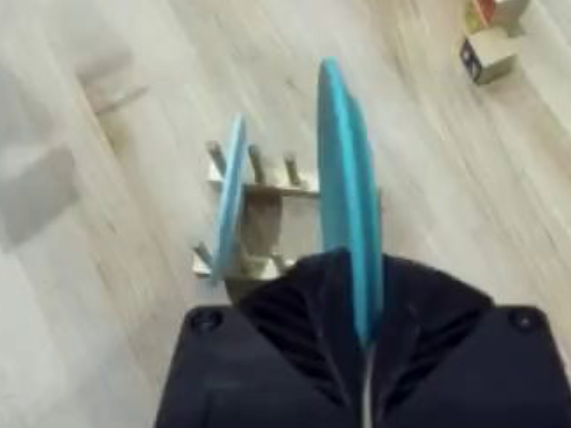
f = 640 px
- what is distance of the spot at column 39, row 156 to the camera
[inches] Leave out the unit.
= 20.1
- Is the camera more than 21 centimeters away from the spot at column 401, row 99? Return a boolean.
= True
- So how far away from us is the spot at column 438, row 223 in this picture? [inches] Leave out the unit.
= 18.6
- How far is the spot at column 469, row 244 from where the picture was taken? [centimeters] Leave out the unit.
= 46.5
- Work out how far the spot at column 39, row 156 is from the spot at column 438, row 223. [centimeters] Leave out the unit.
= 30.5
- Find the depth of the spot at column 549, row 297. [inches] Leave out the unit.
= 17.7
